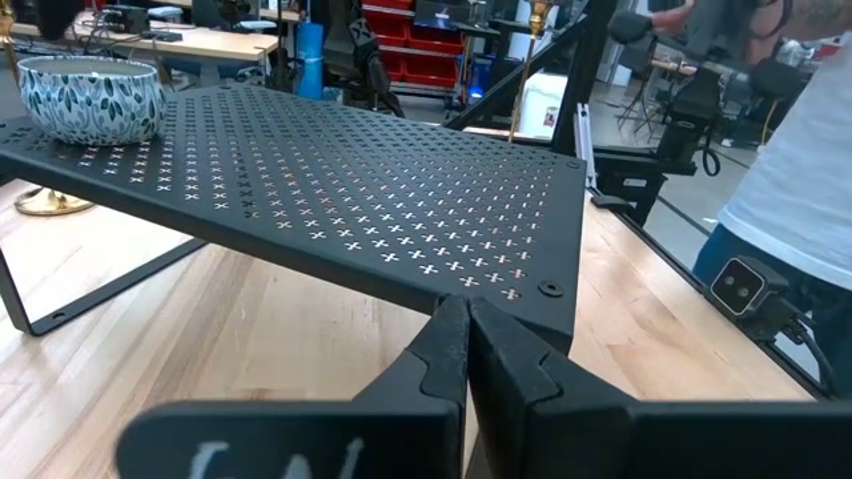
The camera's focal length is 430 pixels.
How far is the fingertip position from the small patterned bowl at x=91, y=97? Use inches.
8.6 inches
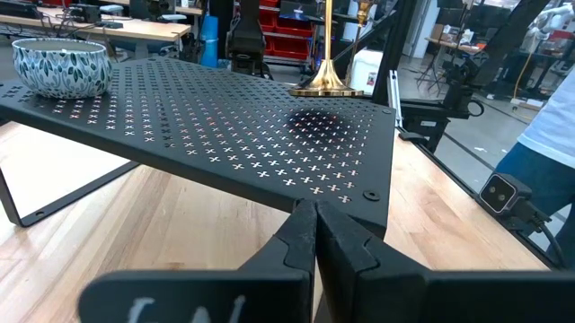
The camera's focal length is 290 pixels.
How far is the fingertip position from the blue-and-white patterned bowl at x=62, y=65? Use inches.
8.6 inches
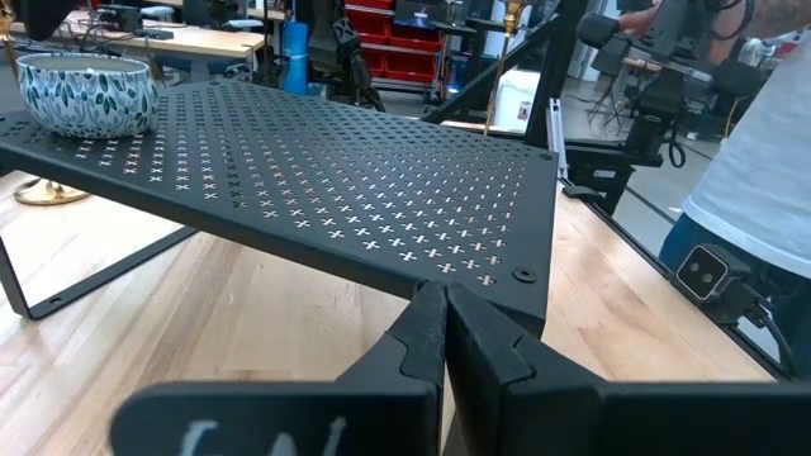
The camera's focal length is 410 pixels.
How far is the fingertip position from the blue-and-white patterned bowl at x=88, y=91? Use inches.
8.6 inches
